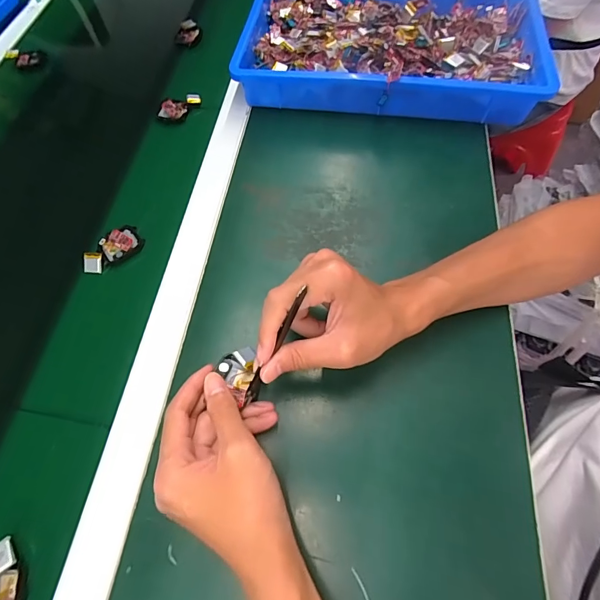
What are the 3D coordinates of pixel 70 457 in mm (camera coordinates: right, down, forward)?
(-199, 132, 354)

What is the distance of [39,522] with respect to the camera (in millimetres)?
335

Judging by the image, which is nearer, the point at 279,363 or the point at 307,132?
the point at 279,363

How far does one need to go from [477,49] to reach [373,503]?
0.514 m

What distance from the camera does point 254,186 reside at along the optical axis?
45.3 cm

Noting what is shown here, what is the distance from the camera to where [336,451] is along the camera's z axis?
0.358m

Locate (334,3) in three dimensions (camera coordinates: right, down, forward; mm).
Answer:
(51, -439, 538)

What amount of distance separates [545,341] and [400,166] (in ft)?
1.548

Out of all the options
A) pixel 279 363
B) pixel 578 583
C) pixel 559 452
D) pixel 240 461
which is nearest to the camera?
pixel 240 461

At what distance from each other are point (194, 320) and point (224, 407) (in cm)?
11.5

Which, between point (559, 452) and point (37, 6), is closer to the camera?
point (559, 452)

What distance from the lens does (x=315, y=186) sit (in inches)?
17.78

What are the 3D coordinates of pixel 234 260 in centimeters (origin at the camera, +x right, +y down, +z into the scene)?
(-7.1, -4.4, 41.6)

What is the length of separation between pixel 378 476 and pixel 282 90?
421mm

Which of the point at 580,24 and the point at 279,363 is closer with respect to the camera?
the point at 279,363

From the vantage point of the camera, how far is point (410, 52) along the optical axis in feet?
1.507

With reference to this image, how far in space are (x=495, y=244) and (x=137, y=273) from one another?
1.191 ft

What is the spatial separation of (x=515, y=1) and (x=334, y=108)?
307mm

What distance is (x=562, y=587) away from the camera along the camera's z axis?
0.388m

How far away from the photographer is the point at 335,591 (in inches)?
12.51

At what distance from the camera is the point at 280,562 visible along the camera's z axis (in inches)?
10.62

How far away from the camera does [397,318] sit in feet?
1.063

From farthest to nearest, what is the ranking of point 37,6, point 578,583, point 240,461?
point 37,6, point 578,583, point 240,461
